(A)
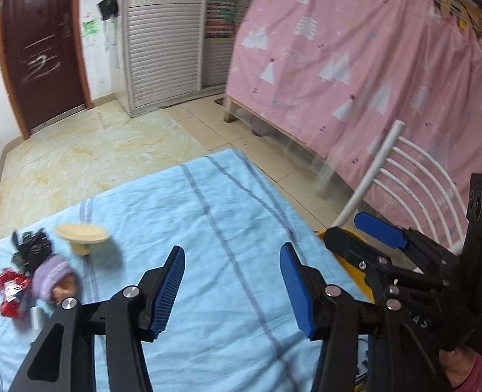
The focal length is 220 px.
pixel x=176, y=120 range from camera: 177.5 cm.
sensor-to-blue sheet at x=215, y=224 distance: 26.7 cm.
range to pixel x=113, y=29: 117.5 cm.
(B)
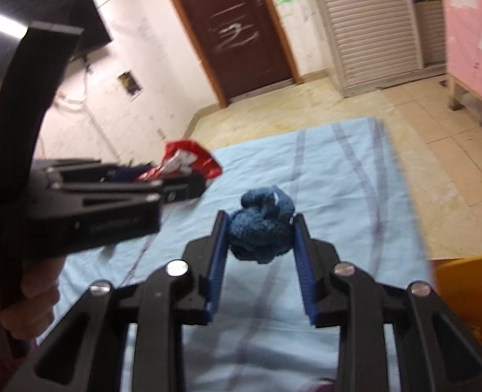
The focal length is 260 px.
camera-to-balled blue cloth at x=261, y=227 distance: 11.1 cm.
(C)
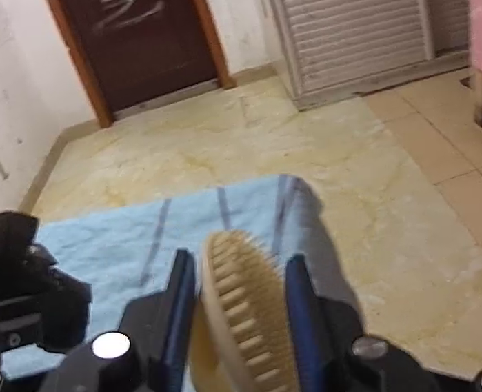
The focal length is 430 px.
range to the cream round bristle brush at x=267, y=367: 9.5 cm.
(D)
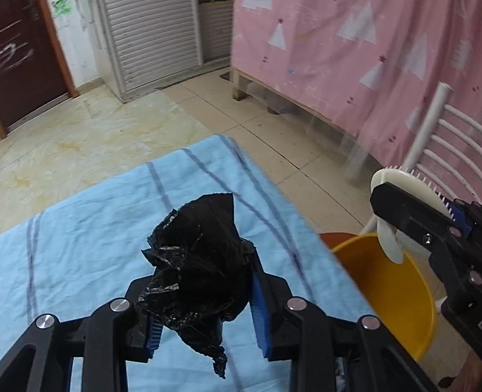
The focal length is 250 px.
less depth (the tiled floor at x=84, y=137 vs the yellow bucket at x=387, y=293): The yellow bucket.
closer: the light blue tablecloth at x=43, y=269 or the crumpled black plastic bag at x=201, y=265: The crumpled black plastic bag.
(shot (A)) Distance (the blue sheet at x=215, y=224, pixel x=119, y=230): 12.4 cm.
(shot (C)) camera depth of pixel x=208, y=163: 193.2 cm.
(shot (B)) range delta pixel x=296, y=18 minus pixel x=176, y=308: 183.6 cm.
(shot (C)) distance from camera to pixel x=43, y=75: 241.5 cm.
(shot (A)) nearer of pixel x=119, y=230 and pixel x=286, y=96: Pixel x=119, y=230.
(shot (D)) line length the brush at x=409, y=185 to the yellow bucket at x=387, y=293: 38.4 cm.
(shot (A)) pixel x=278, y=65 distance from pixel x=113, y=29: 141.9 cm.
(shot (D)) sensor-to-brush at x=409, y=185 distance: 10.6 cm.
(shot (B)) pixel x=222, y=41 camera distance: 219.4 cm.
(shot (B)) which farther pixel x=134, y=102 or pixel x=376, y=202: Pixel x=134, y=102.
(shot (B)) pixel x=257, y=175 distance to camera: 30.8 cm.
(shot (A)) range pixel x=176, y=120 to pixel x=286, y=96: 99.1 cm.
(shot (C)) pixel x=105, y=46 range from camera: 240.8 cm.
